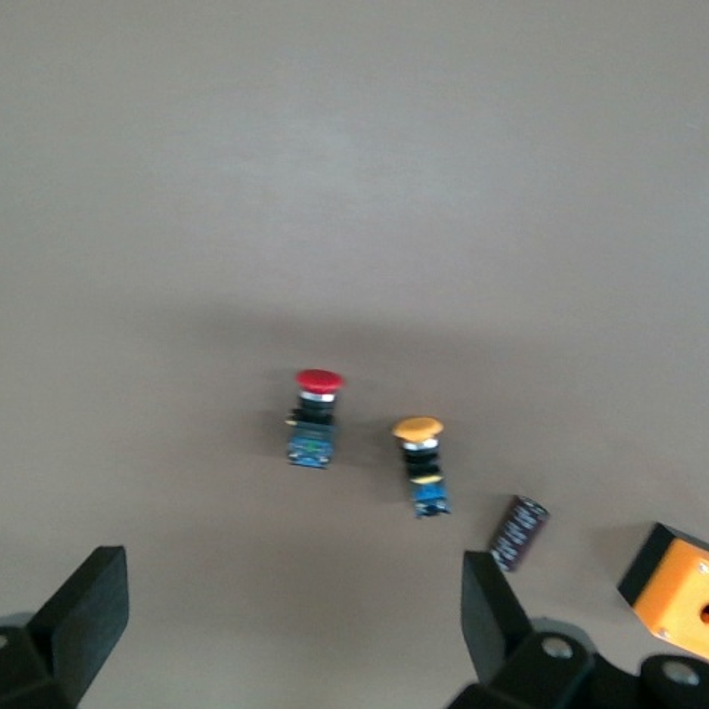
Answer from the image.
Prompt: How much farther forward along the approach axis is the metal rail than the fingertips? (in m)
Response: no metal rail in view

Prompt: How far should I advance the hand so its fingertips are level with the orange box? (in m)
Response: approximately 0.281 m

